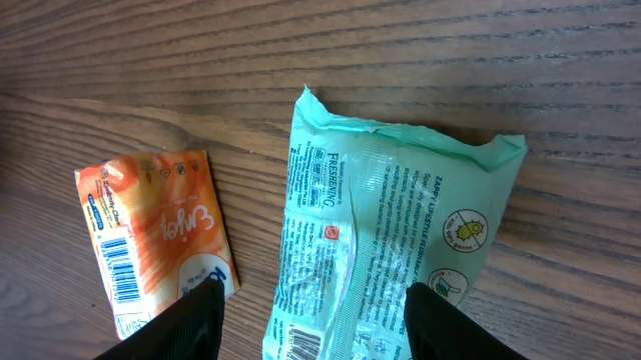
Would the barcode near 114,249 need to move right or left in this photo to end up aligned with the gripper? Right.
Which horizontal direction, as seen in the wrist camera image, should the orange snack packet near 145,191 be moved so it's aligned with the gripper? Right.
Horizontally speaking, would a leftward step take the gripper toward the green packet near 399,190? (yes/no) No.
